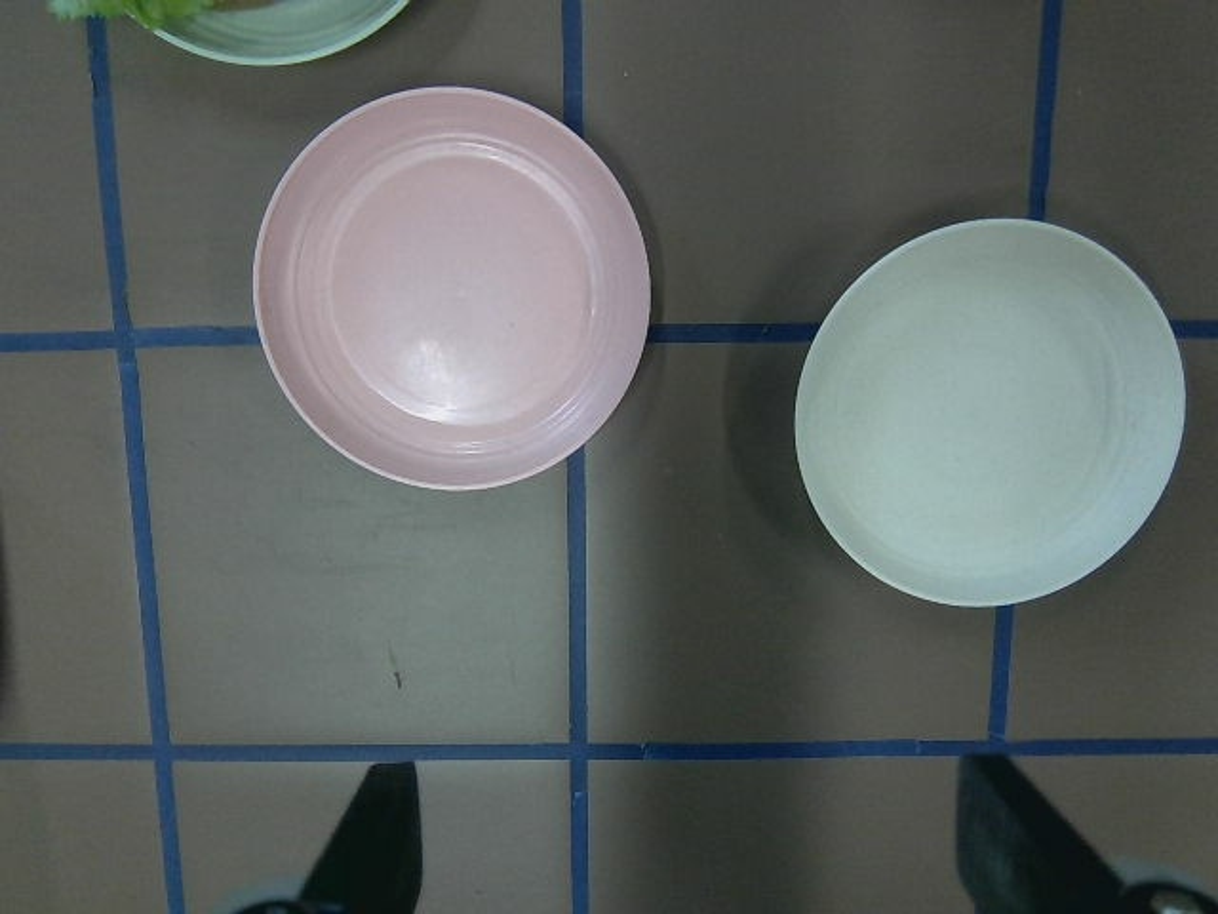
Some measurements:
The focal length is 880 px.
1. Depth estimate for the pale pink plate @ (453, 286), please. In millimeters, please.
Its depth is about 468 mm.
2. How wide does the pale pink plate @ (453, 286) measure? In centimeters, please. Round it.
I'd say 20 cm.
